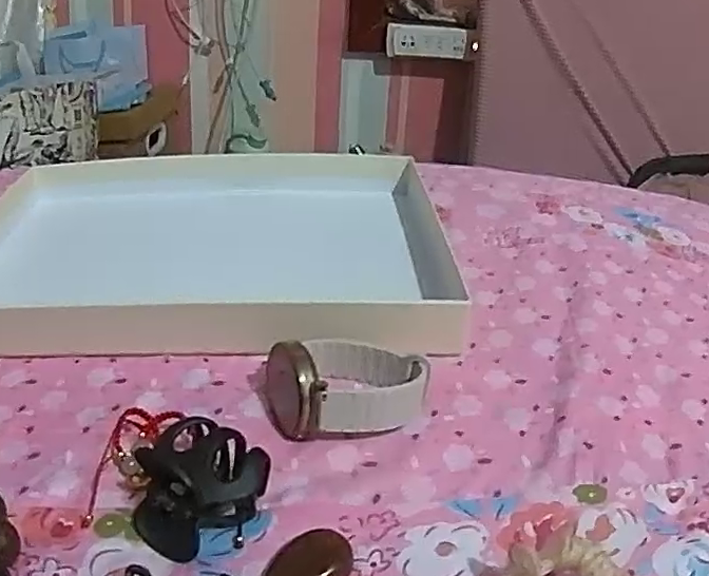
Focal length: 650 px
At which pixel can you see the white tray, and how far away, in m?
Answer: (188,328), 0.34 metres
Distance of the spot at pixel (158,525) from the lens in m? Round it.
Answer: 0.23 metres.
